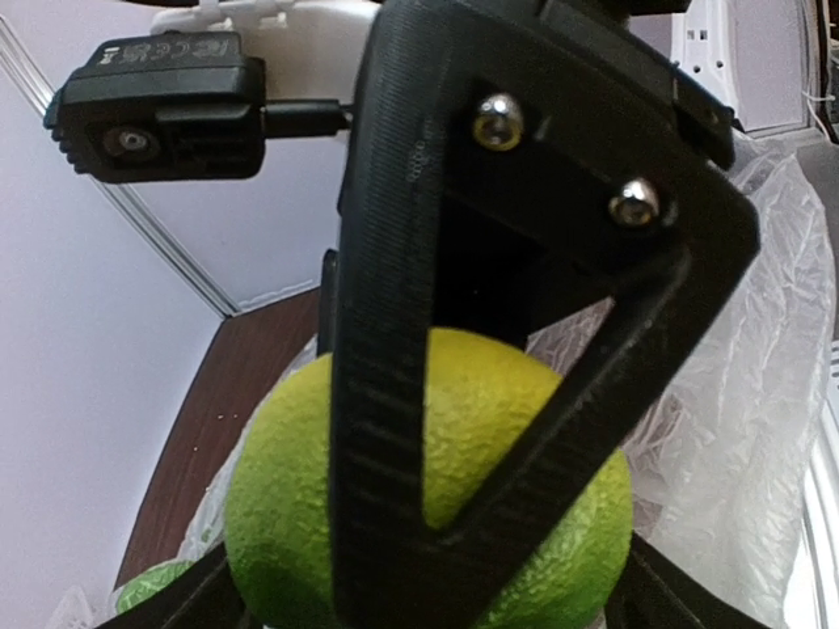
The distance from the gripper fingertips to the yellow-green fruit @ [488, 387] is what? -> Around 57 mm
